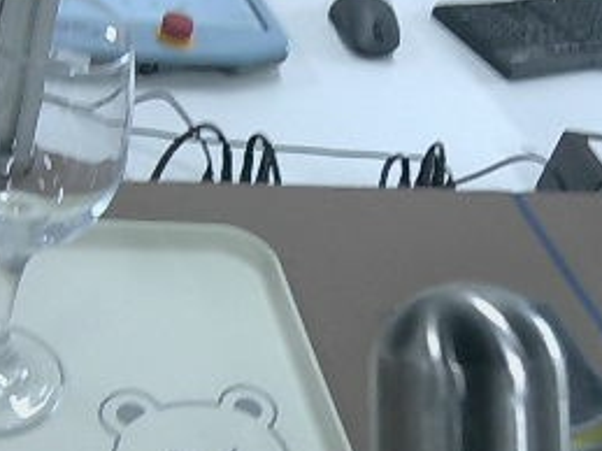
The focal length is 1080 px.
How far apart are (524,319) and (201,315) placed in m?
0.527

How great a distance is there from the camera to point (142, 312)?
0.610 meters

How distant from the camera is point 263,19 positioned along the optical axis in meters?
1.099

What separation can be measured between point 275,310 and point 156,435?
0.409 feet

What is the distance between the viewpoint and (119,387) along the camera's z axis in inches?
22.15

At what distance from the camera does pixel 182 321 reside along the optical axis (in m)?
0.613

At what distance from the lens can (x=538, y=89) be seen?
48.19 inches

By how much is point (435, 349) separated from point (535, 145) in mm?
1051

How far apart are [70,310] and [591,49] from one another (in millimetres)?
907

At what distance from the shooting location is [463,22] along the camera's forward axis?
4.160ft

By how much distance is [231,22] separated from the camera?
3.547 ft

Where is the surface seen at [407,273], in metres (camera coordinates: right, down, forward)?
(0.071, 0.032, 0.711)

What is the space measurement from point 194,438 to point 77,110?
18.9 cm

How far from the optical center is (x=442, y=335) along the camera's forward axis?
99 millimetres

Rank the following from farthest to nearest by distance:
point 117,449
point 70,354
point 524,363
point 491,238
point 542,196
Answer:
point 542,196 > point 491,238 > point 70,354 > point 117,449 > point 524,363

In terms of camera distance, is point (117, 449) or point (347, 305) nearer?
point (117, 449)

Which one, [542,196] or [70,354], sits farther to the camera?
[542,196]

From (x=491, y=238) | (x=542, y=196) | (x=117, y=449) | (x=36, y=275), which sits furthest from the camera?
(x=542, y=196)

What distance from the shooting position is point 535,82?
1238 mm

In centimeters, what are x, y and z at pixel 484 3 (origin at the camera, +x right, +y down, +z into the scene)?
(22.7, -27.5, 132.6)

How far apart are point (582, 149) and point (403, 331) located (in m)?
0.941

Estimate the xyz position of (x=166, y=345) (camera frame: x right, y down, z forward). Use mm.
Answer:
(-73, 65, 595)

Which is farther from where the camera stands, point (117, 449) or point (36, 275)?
point (36, 275)
